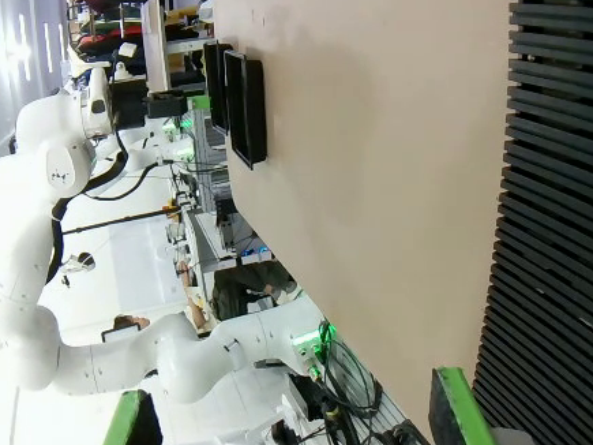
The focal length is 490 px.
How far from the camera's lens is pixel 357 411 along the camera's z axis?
39.04 inches

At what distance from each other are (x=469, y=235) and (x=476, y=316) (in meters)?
0.063

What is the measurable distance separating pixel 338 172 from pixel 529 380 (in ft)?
1.092

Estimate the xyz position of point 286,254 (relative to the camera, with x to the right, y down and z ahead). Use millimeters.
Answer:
(-16, 53, 814)

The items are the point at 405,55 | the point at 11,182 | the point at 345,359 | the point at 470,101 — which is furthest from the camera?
the point at 11,182

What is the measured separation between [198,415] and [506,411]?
10.760ft

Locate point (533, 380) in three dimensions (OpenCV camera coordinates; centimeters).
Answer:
(14.7, 9.6, 27.0)

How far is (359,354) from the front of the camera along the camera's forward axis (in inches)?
23.48

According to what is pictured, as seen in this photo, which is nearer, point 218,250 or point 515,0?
point 515,0

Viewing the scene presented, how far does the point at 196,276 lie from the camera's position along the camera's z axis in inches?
109.09

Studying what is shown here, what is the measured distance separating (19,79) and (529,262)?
5.951 metres

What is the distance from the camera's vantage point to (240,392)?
3483 millimetres

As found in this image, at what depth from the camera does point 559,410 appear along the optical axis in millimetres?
249

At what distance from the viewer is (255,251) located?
9.946 feet

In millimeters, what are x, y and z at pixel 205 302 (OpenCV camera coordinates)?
(-530, 456, 2794)

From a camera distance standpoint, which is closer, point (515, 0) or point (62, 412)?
point (515, 0)

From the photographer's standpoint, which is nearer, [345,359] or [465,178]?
[465,178]

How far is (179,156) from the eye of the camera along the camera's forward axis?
2612mm

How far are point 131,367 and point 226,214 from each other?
200.2 cm

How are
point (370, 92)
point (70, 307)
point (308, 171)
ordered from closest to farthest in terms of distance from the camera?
point (370, 92)
point (308, 171)
point (70, 307)

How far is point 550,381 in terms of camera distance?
256mm

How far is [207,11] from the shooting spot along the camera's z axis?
81.83 inches

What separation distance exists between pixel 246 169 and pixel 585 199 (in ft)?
2.618
